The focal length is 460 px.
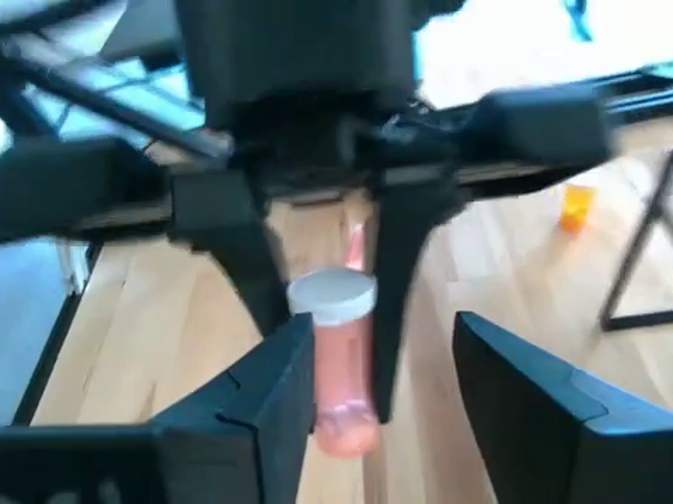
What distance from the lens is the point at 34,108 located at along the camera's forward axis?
0.477 m

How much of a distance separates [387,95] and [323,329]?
69mm

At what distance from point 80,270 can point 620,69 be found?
69.2 centimetres

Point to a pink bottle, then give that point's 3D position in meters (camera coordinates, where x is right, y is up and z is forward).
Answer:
(342,356), at (0.002, -0.032, 0.138)

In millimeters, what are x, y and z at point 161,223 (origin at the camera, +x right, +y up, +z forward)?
(-57, 9, 150)

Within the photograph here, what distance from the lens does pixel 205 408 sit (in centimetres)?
6.3

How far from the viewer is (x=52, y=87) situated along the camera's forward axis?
1.486 feet

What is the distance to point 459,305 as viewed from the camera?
0.406m

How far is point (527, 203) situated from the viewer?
46.0 cm

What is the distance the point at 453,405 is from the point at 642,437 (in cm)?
32.5

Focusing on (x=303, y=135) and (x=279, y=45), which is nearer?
(x=279, y=45)

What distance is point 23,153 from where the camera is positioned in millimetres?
114

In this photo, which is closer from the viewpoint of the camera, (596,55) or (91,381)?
(91,381)

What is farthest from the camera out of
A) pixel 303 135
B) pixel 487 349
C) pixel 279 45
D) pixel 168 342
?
pixel 168 342

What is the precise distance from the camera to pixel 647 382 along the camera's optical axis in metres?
0.328

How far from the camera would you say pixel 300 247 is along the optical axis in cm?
49.4

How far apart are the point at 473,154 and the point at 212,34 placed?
0.274ft

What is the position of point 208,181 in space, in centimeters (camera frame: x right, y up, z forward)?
(-3.7, 2.1, 13.3)
